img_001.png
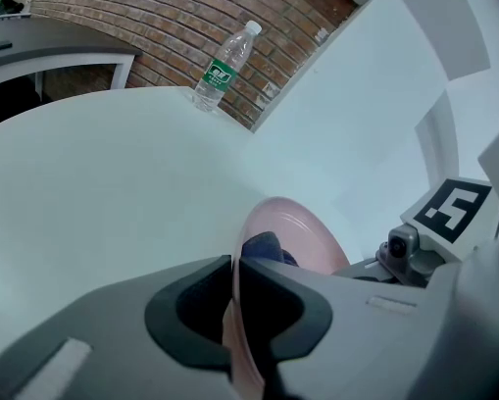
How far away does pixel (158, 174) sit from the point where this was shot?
13.5 cm
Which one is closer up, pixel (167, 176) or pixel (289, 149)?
Pixel (167, 176)
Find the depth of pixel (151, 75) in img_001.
44.5 cm
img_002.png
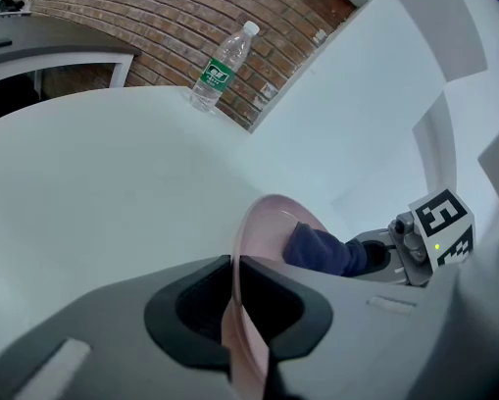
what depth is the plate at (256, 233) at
16.3 cm
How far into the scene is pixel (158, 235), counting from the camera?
10.6 cm
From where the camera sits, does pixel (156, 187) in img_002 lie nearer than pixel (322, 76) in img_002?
Yes
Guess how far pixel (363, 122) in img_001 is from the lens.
37.7 cm
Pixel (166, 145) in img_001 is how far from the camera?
16.4 cm
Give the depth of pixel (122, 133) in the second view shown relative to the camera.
12.2 cm
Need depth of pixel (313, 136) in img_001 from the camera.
42.6 cm
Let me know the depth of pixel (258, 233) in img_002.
16.5 cm
